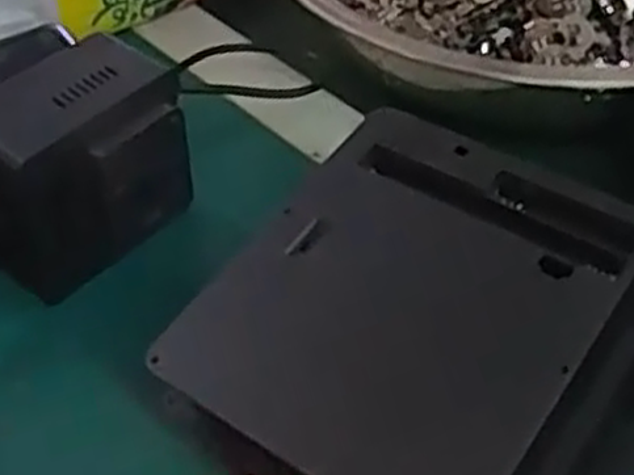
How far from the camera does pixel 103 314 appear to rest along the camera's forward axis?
380 millimetres

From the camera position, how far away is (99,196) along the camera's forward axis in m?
0.357

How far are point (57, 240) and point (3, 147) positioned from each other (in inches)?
1.60

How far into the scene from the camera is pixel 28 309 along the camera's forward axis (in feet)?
1.249

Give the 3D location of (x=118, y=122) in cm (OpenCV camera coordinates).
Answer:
(-7.1, -4.2, 35.7)

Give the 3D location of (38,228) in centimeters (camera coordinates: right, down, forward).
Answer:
(-9.9, -0.4, 36.0)

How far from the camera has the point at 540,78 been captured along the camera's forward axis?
39.5 cm

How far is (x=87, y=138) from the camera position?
1.145 feet

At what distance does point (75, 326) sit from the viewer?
0.378 meters

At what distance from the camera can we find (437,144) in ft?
1.169

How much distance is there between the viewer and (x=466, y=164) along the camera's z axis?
0.353 meters

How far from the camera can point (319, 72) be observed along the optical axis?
18.12 inches

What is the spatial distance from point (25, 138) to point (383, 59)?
0.170m

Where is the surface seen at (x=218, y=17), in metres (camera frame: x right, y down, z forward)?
(-0.054, -0.121, 0.539)
